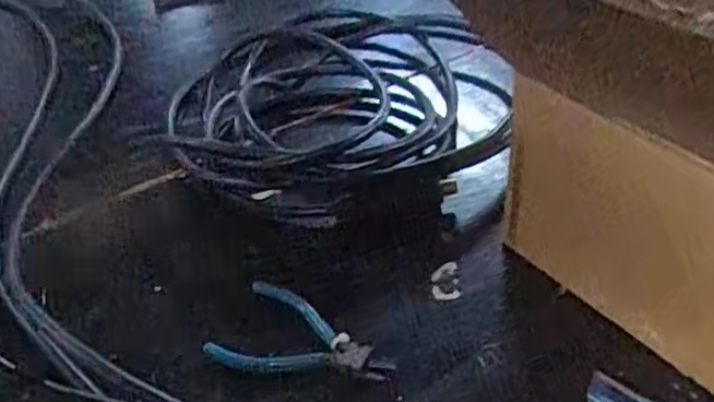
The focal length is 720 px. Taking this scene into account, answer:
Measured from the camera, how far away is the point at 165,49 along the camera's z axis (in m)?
0.894

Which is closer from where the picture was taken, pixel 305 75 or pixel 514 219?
pixel 514 219

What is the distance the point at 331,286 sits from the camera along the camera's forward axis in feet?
1.938

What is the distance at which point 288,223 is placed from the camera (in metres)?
0.583

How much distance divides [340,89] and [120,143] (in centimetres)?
21.3

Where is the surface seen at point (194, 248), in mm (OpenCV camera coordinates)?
(-139, 41, 615)

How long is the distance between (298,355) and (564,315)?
18.4cm

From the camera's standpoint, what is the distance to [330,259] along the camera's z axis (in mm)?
586

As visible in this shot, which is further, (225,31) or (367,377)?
(225,31)

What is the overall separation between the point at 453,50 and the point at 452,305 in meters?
0.358

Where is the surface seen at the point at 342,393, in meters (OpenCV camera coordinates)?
(-0.009, 0.122, 0.453)

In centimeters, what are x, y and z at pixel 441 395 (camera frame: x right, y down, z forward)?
(5.3, 12.1, 44.6)

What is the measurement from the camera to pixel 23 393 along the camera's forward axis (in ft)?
1.461

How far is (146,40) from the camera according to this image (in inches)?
35.24

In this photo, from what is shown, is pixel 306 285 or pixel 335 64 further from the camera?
pixel 335 64

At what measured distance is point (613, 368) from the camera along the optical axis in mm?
460

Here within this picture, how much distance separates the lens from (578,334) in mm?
480

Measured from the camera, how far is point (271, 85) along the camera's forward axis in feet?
2.240

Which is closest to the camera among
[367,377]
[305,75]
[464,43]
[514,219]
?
[367,377]

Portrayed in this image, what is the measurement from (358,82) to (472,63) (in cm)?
13.7

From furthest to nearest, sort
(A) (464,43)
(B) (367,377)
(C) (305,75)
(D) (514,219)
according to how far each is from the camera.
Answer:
1. (A) (464,43)
2. (C) (305,75)
3. (D) (514,219)
4. (B) (367,377)

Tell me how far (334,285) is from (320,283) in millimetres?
12

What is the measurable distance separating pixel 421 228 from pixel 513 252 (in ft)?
0.274
